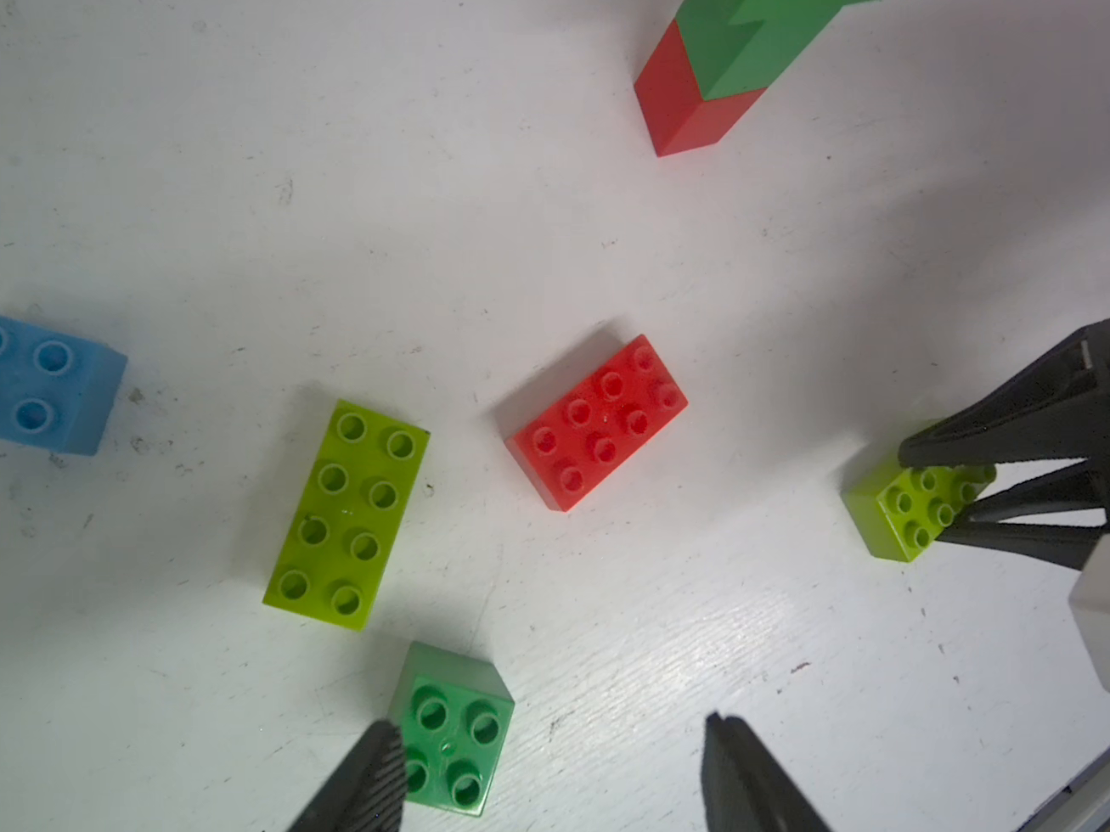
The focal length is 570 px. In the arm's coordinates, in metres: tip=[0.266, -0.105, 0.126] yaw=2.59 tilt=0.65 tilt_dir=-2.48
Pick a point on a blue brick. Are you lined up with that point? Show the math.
Blue brick: at (31, 381)
Going straight down, the gripper lands at: (480, 617)
Error right in the image ~ -0.131 m
Error up in the image ~ 0.071 m
Image right, in the arm's axes = (cos(yaw), sin(yaw)) = (cos(2.59), sin(2.59)) = (-0.852, 0.524)
Image up, in the arm's axes = (-sin(yaw), cos(yaw)) = (-0.524, -0.852)
Move = error right * image right + error up * image up = -0.131 * (-0.852, 0.524) + 0.071 * (-0.524, -0.852) = (0.074, -0.129) m
Goal = tip + move = (0.266, -0.105) + (0.074, -0.129) = (0.340, -0.234) m
Distance to move = sqrt(0.074**2 + (-0.129)**2) = 0.149 m
Lined up (within 0.02 m)? 0.149 >= 0.02, so no
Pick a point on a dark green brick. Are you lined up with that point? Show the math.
Dark green brick: at (453, 733)
Going straight down, the gripper lands at: (480, 617)
Error right in the image ~ -0.011 m
Error up in the image ~ -0.023 m
Image right, in the arm's axes = (cos(yaw), sin(yaw)) = (cos(2.59), sin(2.59)) = (-0.852, 0.524)
Image up, in the arm's axes = (-sin(yaw), cos(yaw)) = (-0.524, -0.852)
Move = error right * image right + error up * image up = -0.011 * (-0.852, 0.524) + (-0.023) * (-0.524, -0.852) = (0.021, 0.014) m
Goal = tip + move = (0.266, -0.105) + (0.021, 0.014) = (0.287, -0.091) m
Distance to move = sqrt(0.021**2 + 0.014**2) = 0.025 m
Lined up (within 0.02 m)? 0.025 >= 0.02, so no
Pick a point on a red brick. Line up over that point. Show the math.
Red brick: at (596, 423)
Going straight down, the gripper lands at: (480, 617)
Error right in the image ~ 0.039 m
Error up in the image ~ 0.066 m
Image right, in the arm's axes = (cos(yaw), sin(yaw)) = (cos(2.59), sin(2.59)) = (-0.852, 0.524)
Image up, in the arm's axes = (-sin(yaw), cos(yaw)) = (-0.524, -0.852)
Move = error right * image right + error up * image up = 0.039 * (-0.852, 0.524) + 0.066 * (-0.524, -0.852) = (-0.068, -0.036) m
Goal = tip + move = (0.266, -0.105) + (-0.068, -0.036) = (0.198, -0.141) m
Distance to move = sqrt((-0.068)**2 + (-0.036)**2) = 0.077 m
Lined up before moving (within 0.02 m)? 0.077 >= 0.02, so no
